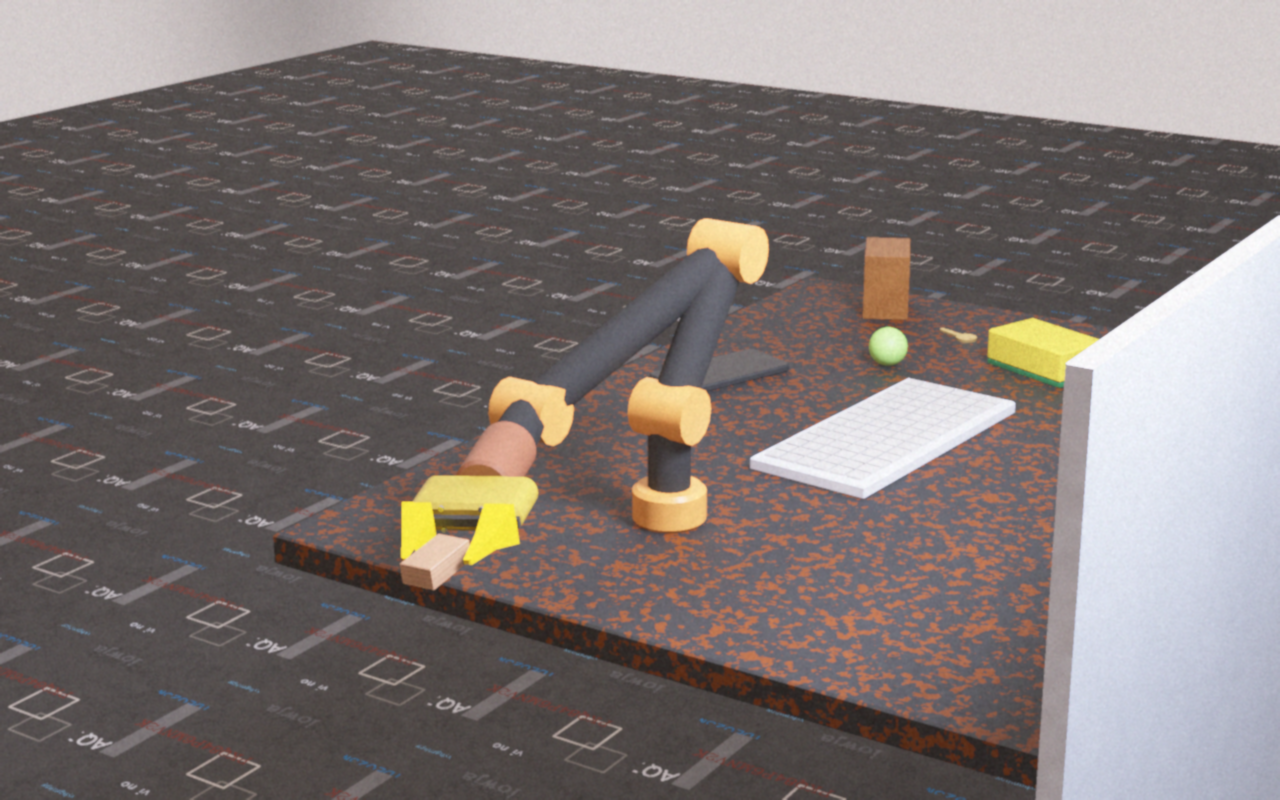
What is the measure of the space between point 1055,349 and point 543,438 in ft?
2.277

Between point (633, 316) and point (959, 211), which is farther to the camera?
point (959, 211)

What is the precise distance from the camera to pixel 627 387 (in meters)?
2.256

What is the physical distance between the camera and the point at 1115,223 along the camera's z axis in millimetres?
5562

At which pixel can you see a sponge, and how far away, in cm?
[1036, 349], 226.2 cm

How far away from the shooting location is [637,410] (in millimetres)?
1853

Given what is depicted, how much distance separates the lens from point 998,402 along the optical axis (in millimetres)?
2156

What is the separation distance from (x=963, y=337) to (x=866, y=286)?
0.464 feet

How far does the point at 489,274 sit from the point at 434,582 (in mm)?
3566

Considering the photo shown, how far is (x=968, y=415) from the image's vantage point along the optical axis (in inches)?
83.33

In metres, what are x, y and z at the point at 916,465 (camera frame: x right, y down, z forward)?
(0.271, 0.064, 2.017)

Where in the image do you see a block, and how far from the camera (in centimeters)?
(434, 562), 158.6 centimeters

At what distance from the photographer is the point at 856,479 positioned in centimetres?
195.6

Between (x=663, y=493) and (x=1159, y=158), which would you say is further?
(x=1159, y=158)

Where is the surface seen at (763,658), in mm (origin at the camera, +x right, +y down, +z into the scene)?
(98, 205, 1634)

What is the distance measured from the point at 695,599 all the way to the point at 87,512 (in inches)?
86.13

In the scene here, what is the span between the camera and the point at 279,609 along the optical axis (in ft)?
10.772

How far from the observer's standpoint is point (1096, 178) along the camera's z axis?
6.058m
